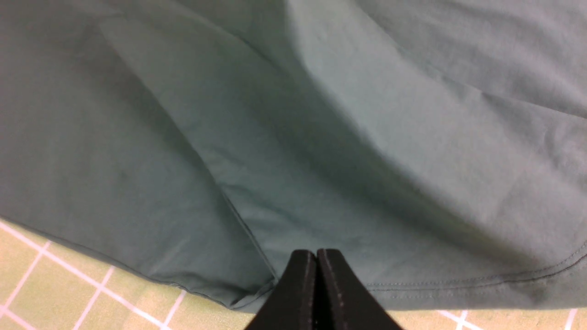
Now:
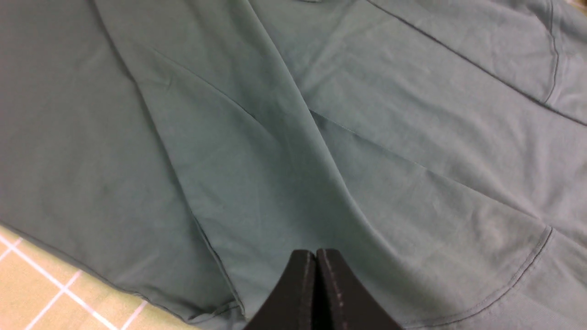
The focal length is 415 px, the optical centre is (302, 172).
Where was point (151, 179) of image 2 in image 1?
[167, 157]
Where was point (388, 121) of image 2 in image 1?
[428, 40]
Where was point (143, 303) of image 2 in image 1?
[182, 292]
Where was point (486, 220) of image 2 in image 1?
[564, 142]
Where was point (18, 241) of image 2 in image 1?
[47, 244]
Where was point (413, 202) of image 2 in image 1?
[470, 134]
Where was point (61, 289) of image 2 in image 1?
[98, 288]
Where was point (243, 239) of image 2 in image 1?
[277, 207]
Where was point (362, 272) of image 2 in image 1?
[418, 225]
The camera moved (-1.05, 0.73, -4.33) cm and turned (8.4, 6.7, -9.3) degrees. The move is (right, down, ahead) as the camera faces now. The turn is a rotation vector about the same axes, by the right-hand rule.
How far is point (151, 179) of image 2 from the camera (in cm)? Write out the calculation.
Same point in image 1: (167, 157)
Lens distortion: small
Without the rotation = (167, 157) rotated by (-8.4, -6.7, 9.3) degrees = (110, 192)
Shift in x = 110 - 151 = -41 px
Pixels from centre = 110 - 302 = -192 px
Depth = (focal length * move right - pixels from centre * move ahead) / shift = (415 * (-1.05) - (-192) * (-4.33)) / (-41) = (-435.75 - 831.36) / (-41) = -1267.11 / (-41) = 30.9 cm
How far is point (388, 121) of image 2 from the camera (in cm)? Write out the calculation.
Same point in image 1: (428, 40)
Lens distortion: small
Without the rotation = (428, 40) rotated by (-8.4, -6.7, 9.3) degrees = (387, 124)
Shift in y = 124 - 121 = 3 px, too small to triangulate
Estimated depth: about 35.0 cm
